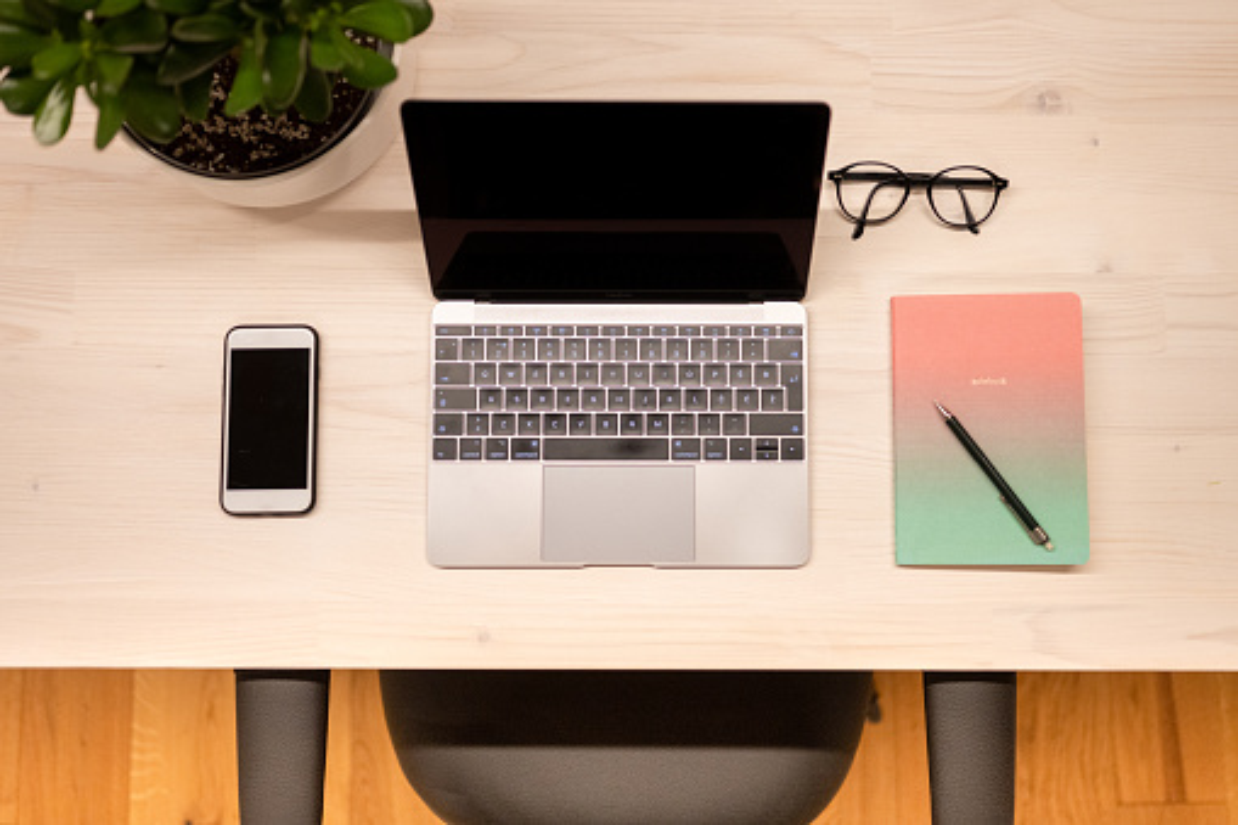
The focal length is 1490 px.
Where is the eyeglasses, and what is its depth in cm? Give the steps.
Location: (896, 186)
Edges: (837, 191), (998, 195)
Apparent span = √((998 - 837)² + (195 - 191)²) = 161 px
Real span ≈ 12.2 cm
Distance from the camera = focal length · real span / apparent span = 1490 · 12.2 / 161 = 112.9 cm
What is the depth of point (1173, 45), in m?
1.14
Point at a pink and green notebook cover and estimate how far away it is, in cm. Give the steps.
Location: (1000, 417)
Edges: (986, 295), (991, 563)
Apparent span = √((991 - 986)² + (563 - 295)²) = 268 px
Real span ≈ 19.8 cm
Distance from the camera = focal length · real span / apparent span = 1490 · 19.8 / 268 = 110.1 cm
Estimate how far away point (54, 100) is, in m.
0.93
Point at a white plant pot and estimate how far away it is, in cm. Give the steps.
Location: (324, 164)
Edges: (220, 200), (412, 91)
Apparent span = √((412 - 220)² + (200 - 91)²) = 221 px
Real span ≈ 16.3 cm
Distance from the camera = focal length · real span / apparent span = 1490 · 16.3 / 221 = 109.9 cm
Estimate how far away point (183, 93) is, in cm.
94.7
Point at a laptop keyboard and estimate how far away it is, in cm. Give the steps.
Location: (619, 393)
Edges: (434, 393), (803, 393)
Apparent span = 803 - 434 = 369 px
Real span ≈ 27.3 cm
Distance from the camera = focal length · real span / apparent span = 1490 · 27.3 / 369 = 110.2 cm
